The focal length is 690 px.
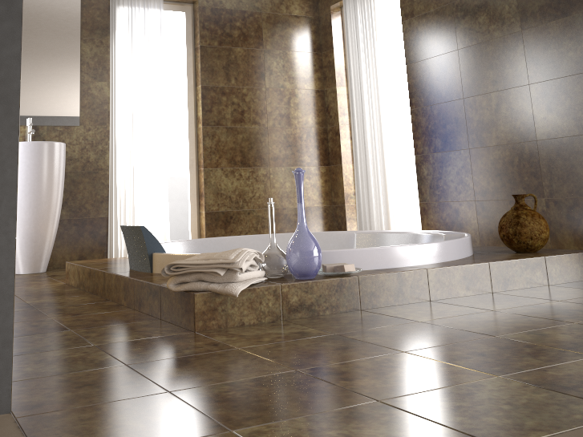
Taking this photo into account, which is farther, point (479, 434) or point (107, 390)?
point (107, 390)

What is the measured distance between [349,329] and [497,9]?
306 centimetres

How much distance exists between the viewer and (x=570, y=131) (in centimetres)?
425

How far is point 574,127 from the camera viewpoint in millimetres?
4223

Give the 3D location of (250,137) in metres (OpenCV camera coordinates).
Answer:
(-0.36, -0.70, 6.13)

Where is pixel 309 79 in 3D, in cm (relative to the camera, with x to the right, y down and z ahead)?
(18, -128, 644)

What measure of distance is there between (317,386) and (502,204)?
3.39 metres

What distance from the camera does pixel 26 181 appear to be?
479 centimetres

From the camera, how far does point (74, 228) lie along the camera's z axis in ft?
17.7

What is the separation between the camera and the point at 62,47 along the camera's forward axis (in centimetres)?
528

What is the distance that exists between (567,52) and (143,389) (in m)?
3.46

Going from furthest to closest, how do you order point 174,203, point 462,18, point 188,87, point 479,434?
1. point 174,203
2. point 188,87
3. point 462,18
4. point 479,434

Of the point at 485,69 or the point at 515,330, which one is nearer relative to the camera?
the point at 515,330

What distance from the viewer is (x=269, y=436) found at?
137 centimetres

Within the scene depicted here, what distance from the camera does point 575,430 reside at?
4.48 feet

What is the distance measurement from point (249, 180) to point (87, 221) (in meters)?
1.45

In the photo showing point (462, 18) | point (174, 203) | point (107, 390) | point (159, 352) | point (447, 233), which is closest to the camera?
point (107, 390)

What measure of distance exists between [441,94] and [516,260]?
225cm

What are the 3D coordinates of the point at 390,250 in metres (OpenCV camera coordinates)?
(0.40, 0.12, 3.01)

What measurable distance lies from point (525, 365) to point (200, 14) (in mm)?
4749

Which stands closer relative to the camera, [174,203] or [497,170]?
[497,170]

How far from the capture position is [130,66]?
5.56m

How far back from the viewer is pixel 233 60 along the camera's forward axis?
6.04 metres
